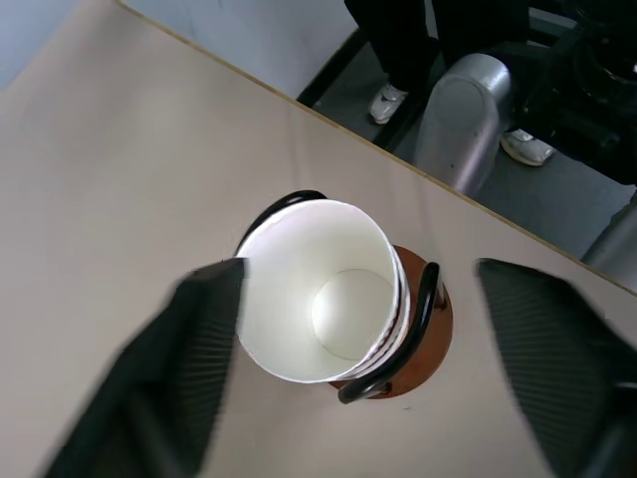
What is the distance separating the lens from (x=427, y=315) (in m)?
0.158

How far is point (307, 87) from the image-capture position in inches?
44.23

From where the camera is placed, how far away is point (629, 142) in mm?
289

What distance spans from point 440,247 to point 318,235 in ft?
0.393

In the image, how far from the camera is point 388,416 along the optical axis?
25.0 centimetres

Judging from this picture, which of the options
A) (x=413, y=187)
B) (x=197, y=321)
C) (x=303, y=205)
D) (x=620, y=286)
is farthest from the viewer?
(x=413, y=187)

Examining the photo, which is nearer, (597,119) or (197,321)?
(197,321)

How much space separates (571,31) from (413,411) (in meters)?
0.302

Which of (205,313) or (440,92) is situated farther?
(440,92)

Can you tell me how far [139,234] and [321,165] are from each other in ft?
0.581

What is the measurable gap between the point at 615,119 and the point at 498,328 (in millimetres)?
285

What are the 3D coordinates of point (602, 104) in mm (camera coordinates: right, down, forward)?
(213, -103, 289)

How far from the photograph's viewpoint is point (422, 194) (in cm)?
28.9

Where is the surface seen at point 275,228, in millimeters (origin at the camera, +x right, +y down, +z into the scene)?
(-19, -6, 175)

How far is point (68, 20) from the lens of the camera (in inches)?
17.89

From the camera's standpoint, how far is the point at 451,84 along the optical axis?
367 millimetres

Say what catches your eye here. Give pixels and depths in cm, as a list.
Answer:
- cups (318,300): 24.5 cm

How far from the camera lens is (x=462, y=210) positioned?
27.7 cm
